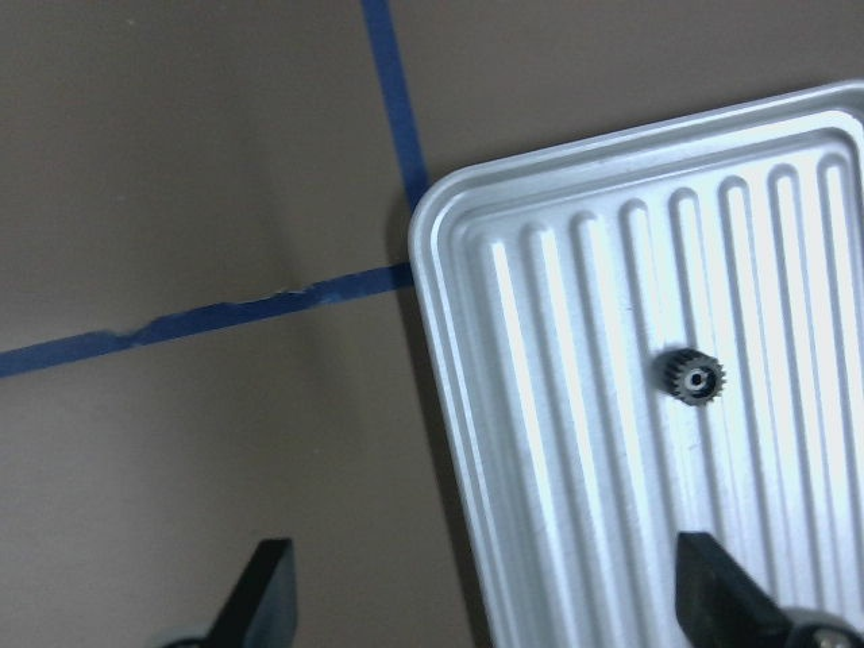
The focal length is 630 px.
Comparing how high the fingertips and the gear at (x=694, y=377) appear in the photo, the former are lower.
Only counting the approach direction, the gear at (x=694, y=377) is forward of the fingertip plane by 10 centimeters.
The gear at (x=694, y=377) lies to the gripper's right.
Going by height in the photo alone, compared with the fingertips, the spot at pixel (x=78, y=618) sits lower.
